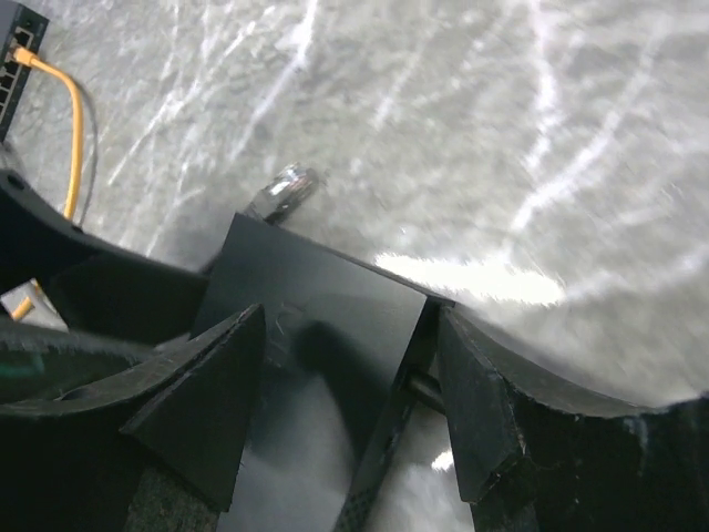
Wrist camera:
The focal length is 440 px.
- More than 0.37 m between the camera and point (288, 416)?
- no
- So how far away from us is point (555, 33) in this picture? Tell me briefly.
- Maybe 0.154 m.
- farther from camera: point (644, 248) or point (188, 318)? Tell me briefly.
- Point (188, 318).
- Please tell me the depth of point (595, 254) as seen from the camera. Tell me briefly.
- 0.135 m, roughly.
- What's the range from the camera to point (79, 75)? Tell me briefly.
- Close to 0.362 m.
- What distance separates point (388, 193) from the camera? Tell me briefly.
- Somewhere near 0.180 m.
